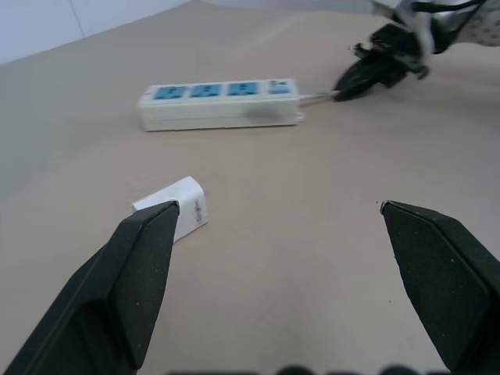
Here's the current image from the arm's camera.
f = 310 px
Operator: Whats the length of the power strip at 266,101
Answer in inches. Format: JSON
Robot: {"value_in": 6.4}
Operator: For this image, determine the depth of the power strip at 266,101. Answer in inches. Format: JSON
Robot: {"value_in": 12.1}
